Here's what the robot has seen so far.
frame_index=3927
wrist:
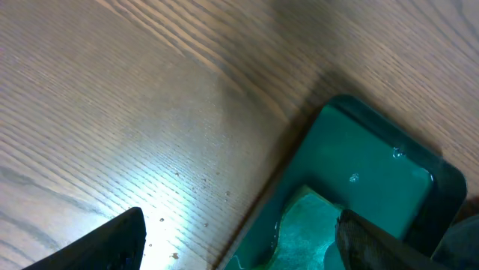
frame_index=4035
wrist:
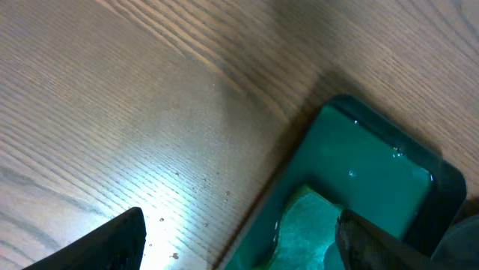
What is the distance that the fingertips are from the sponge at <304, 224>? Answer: The gap from the gripper tips to the sponge at <304, 224> is around 7.1 inches.
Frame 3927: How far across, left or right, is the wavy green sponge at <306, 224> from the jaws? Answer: In the left-right direction, the wavy green sponge at <306, 224> is displaced from the claw by 2.7 inches to the right.
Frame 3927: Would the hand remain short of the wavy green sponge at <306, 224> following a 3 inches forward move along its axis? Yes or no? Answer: yes
